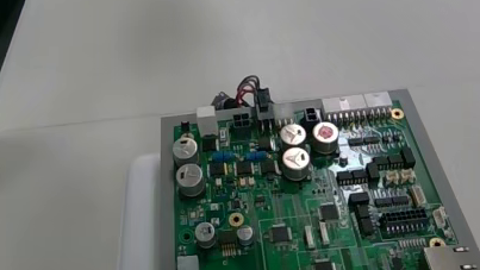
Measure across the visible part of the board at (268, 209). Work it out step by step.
Physical size: about 17.3 cm
Endpoints: (174, 218), (438, 195)
Size in pixels = sqrt((438 - 174)^2 + (218 - 195)^2) = 265 px
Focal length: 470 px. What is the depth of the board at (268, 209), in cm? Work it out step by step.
Distance from the camera = focal length * physical size / size in pixels = 470 * 17.3 / 265 = 30.7 cm
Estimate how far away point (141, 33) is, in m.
0.663
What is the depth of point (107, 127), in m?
0.548
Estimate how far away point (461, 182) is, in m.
0.450
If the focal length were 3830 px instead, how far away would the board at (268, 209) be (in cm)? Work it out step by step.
Distance from the camera = focal length * physical size / size in pixels = 3830 * 17.3 / 265 = 250.0 cm
